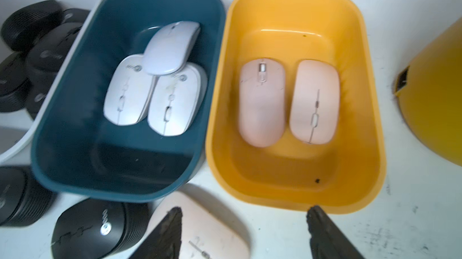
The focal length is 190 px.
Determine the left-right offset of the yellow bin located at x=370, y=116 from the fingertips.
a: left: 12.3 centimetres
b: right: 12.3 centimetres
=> b
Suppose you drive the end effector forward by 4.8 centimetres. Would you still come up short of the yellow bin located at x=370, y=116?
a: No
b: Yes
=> b
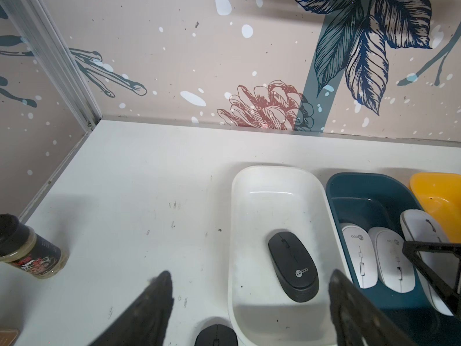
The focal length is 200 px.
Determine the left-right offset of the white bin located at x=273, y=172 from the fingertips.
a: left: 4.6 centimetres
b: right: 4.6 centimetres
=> b
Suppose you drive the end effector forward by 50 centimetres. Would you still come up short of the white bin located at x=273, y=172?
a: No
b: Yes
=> a
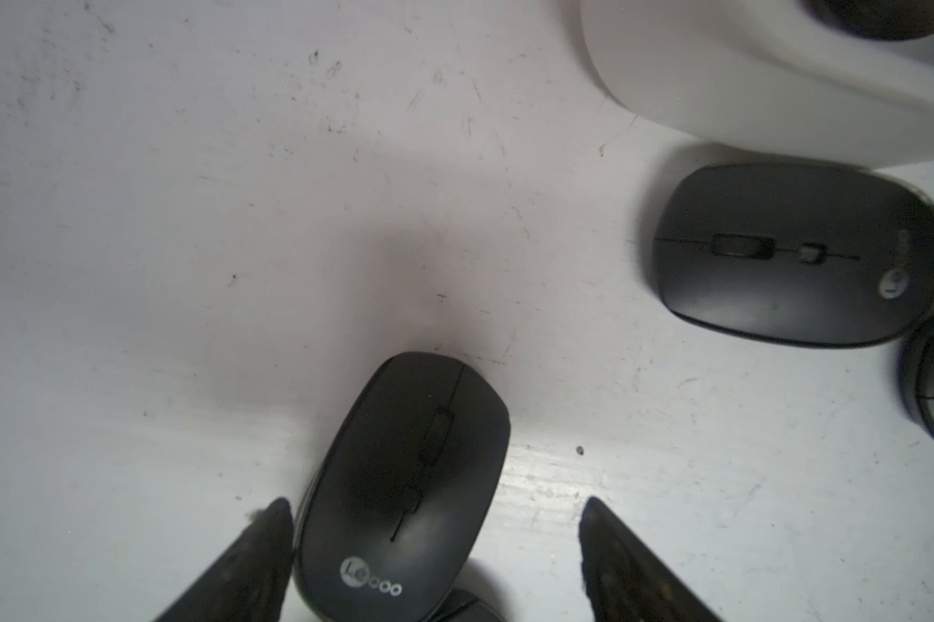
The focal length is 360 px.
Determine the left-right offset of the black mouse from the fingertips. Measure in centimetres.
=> Left: 1.0 centimetres.
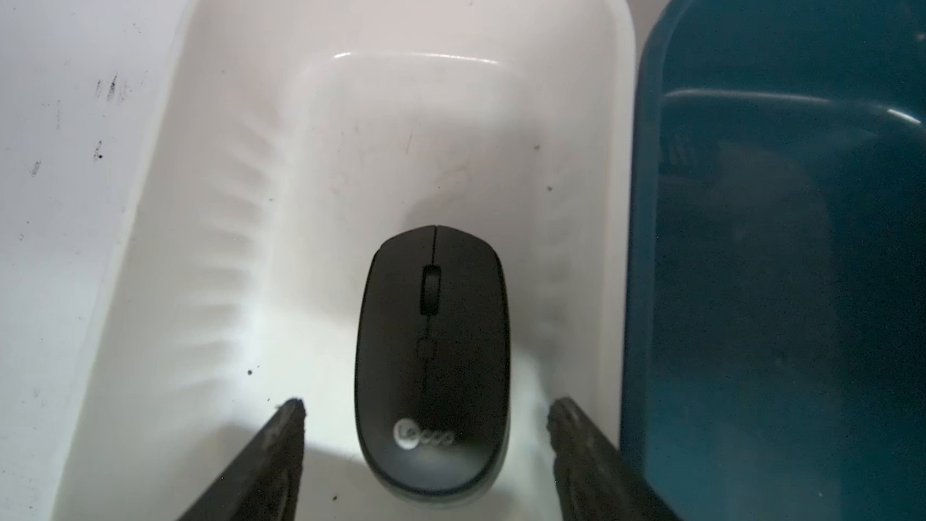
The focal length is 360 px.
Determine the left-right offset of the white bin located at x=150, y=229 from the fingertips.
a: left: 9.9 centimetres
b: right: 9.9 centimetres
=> a
